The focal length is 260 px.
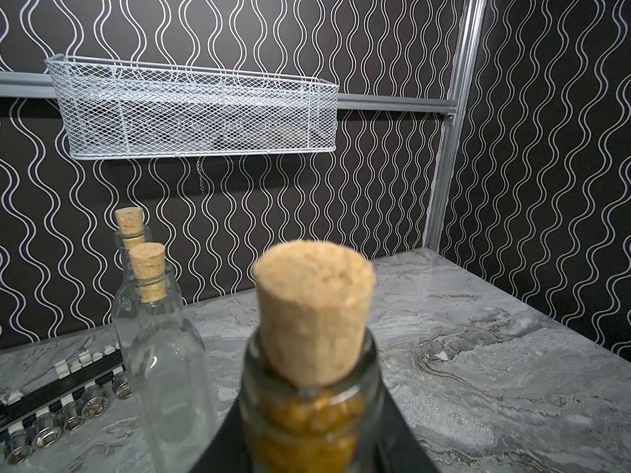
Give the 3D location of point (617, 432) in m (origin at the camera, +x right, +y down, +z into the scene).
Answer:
(0.408, 0.247, 0.367)

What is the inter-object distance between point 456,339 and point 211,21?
70.0cm

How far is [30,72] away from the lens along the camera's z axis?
0.38 m

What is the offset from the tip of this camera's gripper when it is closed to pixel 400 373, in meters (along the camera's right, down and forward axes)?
(0.136, 0.161, 0.340)

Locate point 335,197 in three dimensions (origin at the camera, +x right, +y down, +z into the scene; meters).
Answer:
(0.051, -0.098, 0.686)

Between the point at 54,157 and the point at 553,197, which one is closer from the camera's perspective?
the point at 54,157

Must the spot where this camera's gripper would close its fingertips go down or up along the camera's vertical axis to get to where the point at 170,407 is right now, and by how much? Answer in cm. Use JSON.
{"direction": "down", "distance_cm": 8.3}

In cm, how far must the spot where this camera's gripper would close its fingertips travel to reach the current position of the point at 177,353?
16.4

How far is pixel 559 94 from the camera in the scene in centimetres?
52.9

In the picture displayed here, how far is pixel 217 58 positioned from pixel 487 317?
72.2cm

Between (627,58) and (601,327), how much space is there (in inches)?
18.58

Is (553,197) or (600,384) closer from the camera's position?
(600,384)

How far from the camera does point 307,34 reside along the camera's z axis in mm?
520

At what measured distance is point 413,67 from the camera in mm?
648

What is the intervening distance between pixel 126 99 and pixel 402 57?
595 mm

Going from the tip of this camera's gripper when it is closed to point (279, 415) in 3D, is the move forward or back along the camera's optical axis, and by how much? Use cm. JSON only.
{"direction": "back", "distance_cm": 4.4}

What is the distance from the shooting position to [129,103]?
0.33 m

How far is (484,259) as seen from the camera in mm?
745

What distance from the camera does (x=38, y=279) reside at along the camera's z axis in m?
0.47

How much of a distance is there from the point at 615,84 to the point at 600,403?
0.50 m

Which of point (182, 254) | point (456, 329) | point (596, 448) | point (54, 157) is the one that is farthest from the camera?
point (182, 254)

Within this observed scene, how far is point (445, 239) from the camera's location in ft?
2.81

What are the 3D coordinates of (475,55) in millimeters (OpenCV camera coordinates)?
(422, -447, 671)

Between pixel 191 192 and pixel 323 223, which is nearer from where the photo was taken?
pixel 191 192

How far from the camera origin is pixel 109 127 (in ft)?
1.10

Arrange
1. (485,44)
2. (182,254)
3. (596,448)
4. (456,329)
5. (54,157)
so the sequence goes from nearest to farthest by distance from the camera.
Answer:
(596,448) < (54,157) < (456,329) < (182,254) < (485,44)

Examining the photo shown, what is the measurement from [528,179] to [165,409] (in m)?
0.77
